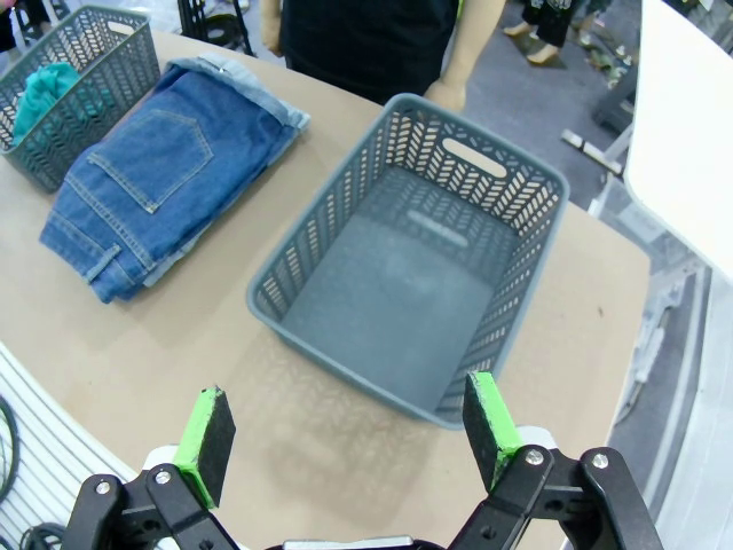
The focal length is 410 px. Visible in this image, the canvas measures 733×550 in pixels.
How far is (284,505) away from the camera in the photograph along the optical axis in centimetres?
39.7

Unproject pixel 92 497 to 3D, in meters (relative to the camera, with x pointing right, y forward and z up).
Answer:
(-0.067, 0.077, -0.052)

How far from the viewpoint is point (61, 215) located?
0.402 m

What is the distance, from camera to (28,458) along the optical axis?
0.369m

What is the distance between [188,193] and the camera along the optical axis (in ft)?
1.482

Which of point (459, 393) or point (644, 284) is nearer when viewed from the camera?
point (459, 393)

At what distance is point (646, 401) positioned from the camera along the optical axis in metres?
1.365

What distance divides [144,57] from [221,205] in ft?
1.055

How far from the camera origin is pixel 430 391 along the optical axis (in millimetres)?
450

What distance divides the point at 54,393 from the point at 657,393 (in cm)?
188.7

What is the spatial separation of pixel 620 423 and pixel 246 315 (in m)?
1.491

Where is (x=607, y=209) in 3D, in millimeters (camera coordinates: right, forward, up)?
(1064, 1613, 337)

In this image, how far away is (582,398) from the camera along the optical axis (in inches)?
18.27

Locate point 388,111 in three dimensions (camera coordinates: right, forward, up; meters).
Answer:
(0.024, 0.435, 0.192)

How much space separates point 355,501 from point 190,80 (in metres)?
0.556

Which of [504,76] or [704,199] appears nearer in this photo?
[704,199]

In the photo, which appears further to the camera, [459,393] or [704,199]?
[704,199]

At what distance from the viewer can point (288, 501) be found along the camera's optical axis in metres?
0.399

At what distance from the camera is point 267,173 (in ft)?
1.758

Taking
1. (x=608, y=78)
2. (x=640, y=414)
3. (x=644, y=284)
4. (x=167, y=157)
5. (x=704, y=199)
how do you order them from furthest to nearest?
(x=608, y=78), (x=640, y=414), (x=704, y=199), (x=644, y=284), (x=167, y=157)

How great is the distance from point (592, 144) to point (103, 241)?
2.088 meters

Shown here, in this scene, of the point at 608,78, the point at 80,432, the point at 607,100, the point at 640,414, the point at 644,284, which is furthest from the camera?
the point at 608,78

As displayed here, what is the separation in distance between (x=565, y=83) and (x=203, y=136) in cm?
218.9
